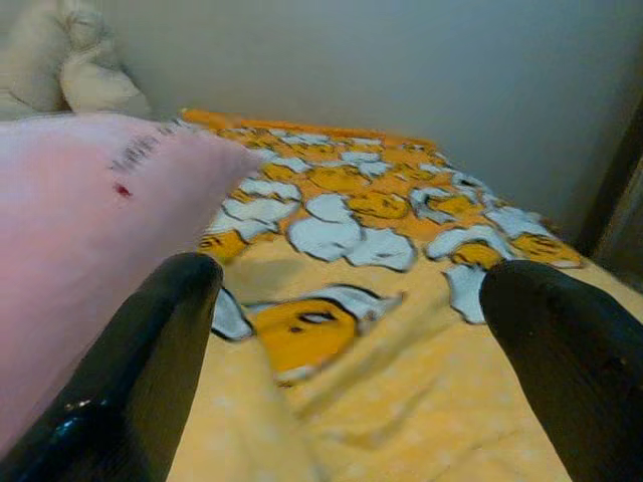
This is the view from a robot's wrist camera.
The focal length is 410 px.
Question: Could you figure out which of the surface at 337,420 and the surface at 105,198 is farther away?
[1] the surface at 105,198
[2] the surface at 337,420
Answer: [2]

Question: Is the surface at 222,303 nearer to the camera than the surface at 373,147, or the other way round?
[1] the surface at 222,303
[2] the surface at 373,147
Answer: [1]

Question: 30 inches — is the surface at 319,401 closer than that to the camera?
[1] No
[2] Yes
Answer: [2]

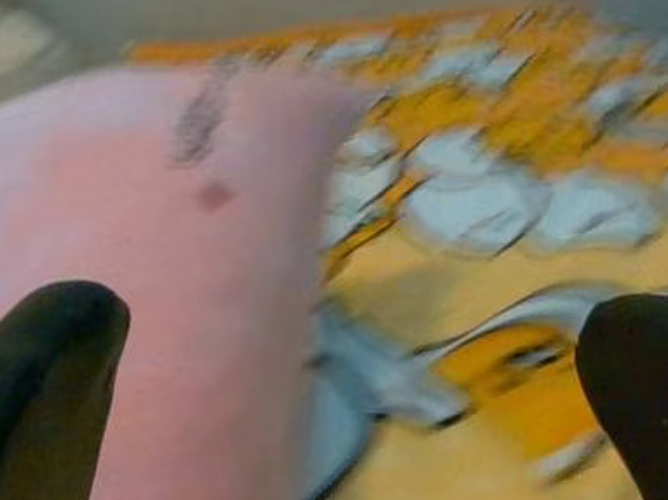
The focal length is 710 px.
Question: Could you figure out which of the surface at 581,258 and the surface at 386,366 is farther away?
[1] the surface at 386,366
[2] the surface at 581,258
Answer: [2]

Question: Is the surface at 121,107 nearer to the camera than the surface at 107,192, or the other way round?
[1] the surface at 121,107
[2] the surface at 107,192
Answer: [2]

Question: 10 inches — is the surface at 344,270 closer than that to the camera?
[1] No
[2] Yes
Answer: [1]

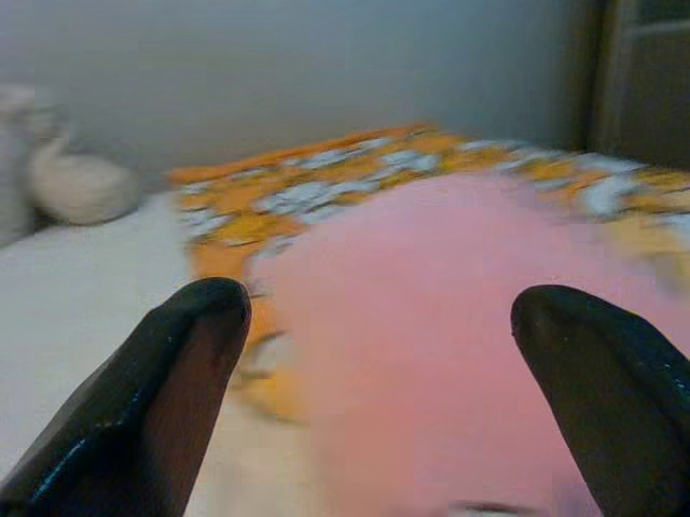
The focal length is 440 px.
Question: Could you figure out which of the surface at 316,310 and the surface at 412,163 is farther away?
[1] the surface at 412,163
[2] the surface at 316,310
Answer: [1]

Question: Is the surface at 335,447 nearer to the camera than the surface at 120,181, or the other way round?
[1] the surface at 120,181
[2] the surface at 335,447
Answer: [2]

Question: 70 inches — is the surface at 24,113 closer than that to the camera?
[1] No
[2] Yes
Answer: [2]

